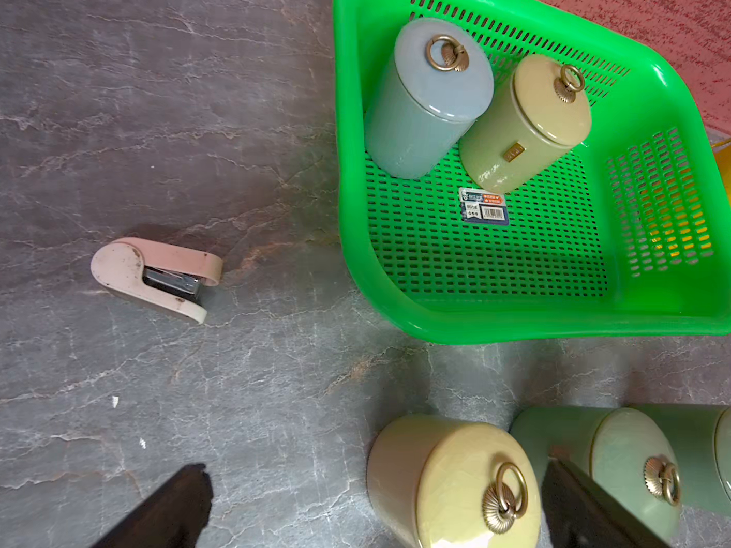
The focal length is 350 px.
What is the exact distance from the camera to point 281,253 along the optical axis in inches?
10.68

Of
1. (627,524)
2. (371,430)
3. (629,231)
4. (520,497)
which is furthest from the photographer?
(629,231)

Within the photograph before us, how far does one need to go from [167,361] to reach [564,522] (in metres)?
0.229

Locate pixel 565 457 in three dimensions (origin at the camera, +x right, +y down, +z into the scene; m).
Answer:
(0.139, 0.119, 0.235)

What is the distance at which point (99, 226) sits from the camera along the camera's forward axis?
0.236 metres

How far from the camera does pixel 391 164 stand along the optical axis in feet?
0.991

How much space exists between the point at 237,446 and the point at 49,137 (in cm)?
23.0

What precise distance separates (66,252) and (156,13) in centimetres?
19.5

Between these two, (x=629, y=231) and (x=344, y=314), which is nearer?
(x=344, y=314)

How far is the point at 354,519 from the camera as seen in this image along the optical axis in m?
0.239

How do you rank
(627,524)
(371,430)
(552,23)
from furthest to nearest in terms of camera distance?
(552,23), (371,430), (627,524)

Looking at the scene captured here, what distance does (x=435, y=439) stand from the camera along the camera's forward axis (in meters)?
0.190

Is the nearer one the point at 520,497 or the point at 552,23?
the point at 520,497

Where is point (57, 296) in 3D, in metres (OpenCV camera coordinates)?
(-0.189, 0.013, 0.219)

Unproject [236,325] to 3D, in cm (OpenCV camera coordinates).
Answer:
(-9.0, 3.4, 24.8)

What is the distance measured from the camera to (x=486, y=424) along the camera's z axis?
0.195 metres

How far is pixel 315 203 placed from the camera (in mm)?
291

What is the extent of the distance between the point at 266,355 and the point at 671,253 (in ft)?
1.301

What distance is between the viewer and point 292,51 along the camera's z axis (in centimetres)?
32.2

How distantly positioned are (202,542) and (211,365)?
98 mm

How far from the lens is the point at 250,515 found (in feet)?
0.724

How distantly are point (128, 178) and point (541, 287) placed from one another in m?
0.364

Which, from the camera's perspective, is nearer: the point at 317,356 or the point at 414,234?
the point at 317,356
